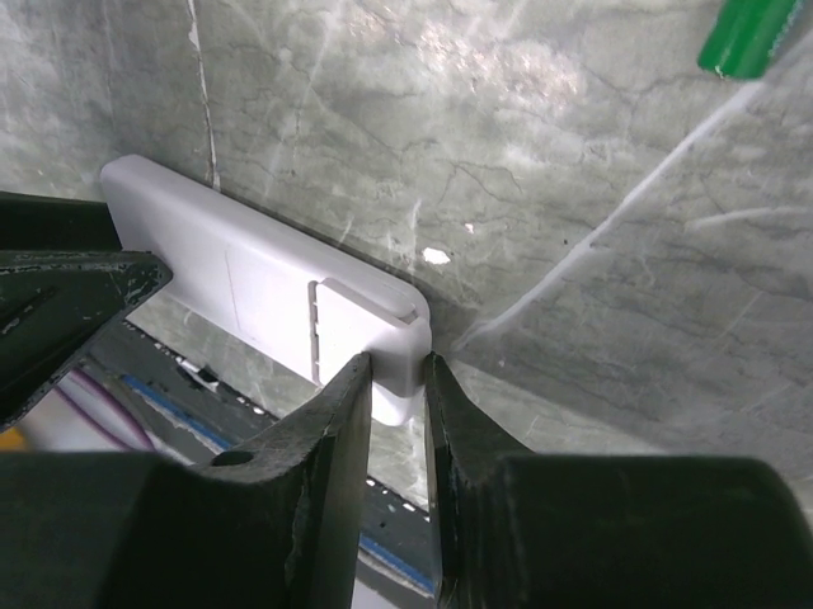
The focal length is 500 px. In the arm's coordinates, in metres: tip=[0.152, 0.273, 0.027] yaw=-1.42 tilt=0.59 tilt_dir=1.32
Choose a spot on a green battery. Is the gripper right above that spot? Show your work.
Green battery: pixel (746, 37)
Going straight down, the gripper lands at: (397, 363)
Error right in the picture ≈ 0.060 m
Error up in the picture ≈ 0.092 m
Picture right, in the arm's axes = (cos(yaw), sin(yaw)) = (cos(-1.42), sin(-1.42)) = (0.150, -0.989)
Picture up, in the arm's axes = (-sin(yaw), cos(yaw)) = (0.989, 0.150)
Move = error right × picture right + error up × picture up = 0.060 × (0.150, -0.989) + 0.092 × (0.989, 0.150) = (0.100, -0.046) m
Target = tip + move = (0.152, 0.273) + (0.100, -0.046) = (0.252, 0.227) m
Distance to move = √(0.100² + (-0.046)²) = 0.110 m
Lined up (within 0.02 m)? 0.110 ≥ 0.02, so no
